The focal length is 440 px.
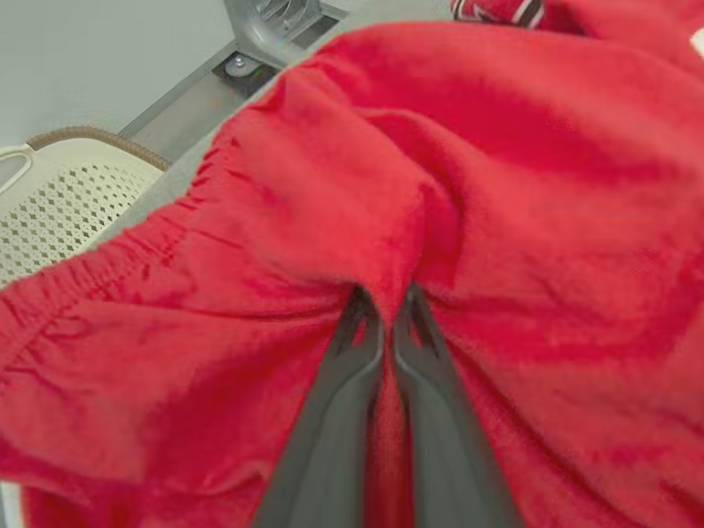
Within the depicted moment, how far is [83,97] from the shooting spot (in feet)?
1.708

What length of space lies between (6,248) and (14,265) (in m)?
0.020

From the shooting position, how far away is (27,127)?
1.579 feet

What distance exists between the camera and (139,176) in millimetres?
534

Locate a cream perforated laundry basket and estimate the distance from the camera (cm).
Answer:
(27, 220), 50.3 cm

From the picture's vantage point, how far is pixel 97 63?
51.4 centimetres

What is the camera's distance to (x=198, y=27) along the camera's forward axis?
59.9cm

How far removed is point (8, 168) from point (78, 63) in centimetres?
13.9

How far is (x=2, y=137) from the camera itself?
18.24 inches

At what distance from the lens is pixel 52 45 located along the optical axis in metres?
0.463

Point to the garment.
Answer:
(559,257)

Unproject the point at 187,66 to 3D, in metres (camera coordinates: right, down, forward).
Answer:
(-0.230, -0.277, 0.618)

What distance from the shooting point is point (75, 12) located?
464 millimetres

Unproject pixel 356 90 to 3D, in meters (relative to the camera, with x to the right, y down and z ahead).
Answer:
(0.002, -0.064, 0.161)
